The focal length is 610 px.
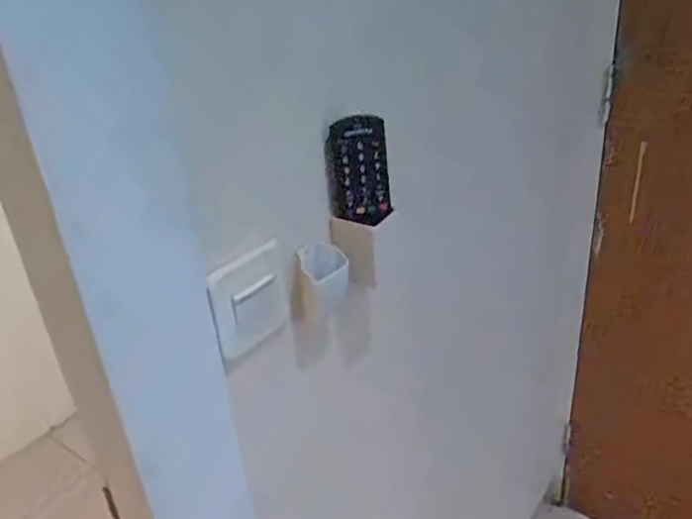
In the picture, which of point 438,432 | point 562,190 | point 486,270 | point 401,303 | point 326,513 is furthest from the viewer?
point 326,513

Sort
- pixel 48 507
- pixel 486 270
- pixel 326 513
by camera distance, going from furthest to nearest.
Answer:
1. pixel 48 507
2. pixel 326 513
3. pixel 486 270

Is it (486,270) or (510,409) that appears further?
(510,409)

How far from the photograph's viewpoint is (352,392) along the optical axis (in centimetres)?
61.1

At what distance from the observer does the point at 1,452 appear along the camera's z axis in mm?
2096

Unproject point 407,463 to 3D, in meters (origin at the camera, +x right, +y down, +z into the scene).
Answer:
(0.061, 0.203, 0.615)

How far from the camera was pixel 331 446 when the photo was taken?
637 mm

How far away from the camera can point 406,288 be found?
0.523 meters

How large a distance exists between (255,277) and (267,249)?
1.00 inches

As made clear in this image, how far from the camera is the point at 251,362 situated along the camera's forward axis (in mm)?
624

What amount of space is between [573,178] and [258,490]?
0.506m

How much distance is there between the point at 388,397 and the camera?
23.54 inches

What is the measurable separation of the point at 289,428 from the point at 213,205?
0.246m

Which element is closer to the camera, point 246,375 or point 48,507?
point 246,375

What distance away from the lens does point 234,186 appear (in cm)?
55.8

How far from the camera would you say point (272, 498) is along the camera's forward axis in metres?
0.667

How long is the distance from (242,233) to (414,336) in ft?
0.613

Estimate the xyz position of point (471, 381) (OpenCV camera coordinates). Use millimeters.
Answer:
(112, 109, 546)

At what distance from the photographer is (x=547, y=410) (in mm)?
530

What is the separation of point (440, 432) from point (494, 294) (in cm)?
18.6

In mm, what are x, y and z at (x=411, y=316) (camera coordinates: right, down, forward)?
(57, 50, 536)

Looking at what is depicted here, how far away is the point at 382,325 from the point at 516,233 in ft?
0.654
